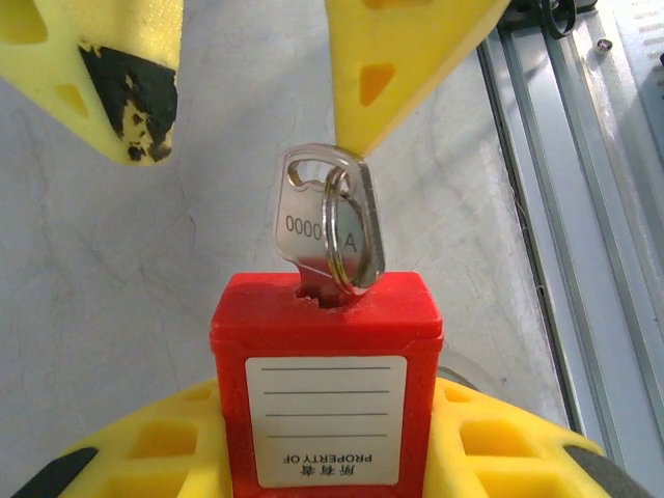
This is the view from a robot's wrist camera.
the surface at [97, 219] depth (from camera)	13 in
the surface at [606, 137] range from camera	11 in
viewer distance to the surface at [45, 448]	12 in
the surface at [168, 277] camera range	12 in
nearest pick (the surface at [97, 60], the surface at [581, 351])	the surface at [97, 60]
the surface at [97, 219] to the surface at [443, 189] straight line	11 in
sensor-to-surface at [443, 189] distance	11 in
